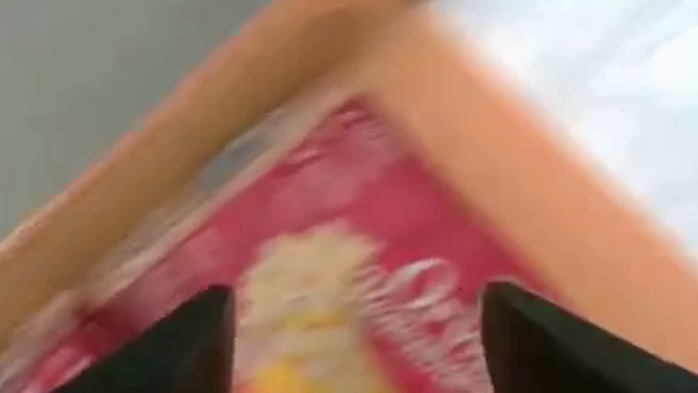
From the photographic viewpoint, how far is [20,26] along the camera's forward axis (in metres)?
1.160

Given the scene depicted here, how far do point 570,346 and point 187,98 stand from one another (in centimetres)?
12.4

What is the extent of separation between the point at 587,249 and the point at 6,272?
0.555ft

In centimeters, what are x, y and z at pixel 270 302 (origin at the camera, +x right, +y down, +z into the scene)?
(-2.6, 3.5, 21.1)

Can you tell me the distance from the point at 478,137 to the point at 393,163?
0.102 feet

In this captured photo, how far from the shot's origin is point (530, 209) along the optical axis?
21.1cm

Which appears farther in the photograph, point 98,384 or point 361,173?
point 361,173

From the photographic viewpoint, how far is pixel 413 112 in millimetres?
216

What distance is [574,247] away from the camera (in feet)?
0.667

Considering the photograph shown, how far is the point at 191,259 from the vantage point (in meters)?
0.212

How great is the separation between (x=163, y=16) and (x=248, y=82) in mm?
1063

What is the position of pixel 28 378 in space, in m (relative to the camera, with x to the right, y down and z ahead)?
(-0.100, 0.057, 0.192)

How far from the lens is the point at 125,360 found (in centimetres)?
7.5

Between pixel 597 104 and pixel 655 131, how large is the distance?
22 millimetres

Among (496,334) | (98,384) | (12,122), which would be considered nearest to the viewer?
(98,384)

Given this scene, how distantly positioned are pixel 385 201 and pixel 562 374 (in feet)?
0.461

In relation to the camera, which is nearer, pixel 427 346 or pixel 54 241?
pixel 54 241

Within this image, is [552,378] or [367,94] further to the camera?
[367,94]

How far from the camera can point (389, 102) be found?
0.719 feet

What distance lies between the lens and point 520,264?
0.217 metres

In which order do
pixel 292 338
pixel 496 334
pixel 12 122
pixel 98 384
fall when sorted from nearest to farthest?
pixel 98 384
pixel 496 334
pixel 292 338
pixel 12 122

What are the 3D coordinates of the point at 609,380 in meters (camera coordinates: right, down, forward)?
(0.029, 0.020, 0.072)

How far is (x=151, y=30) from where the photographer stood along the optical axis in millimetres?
1157
